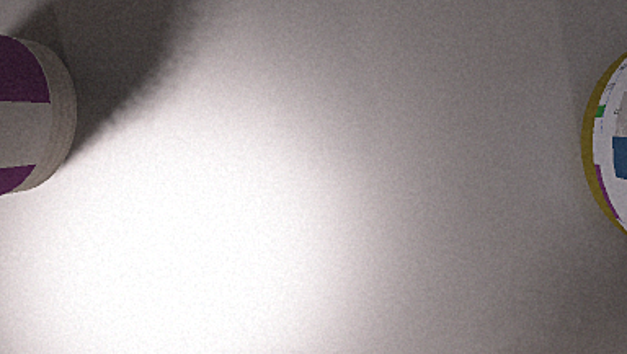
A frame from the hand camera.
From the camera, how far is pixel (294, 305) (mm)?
Around 195 millimeters.
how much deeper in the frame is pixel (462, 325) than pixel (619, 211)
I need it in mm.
Just about 34 millimeters.
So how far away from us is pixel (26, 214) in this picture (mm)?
Close to 209 millimeters.
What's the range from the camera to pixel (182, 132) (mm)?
198 millimeters from the camera.
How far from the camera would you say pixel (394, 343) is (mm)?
I'd say 191 millimeters.
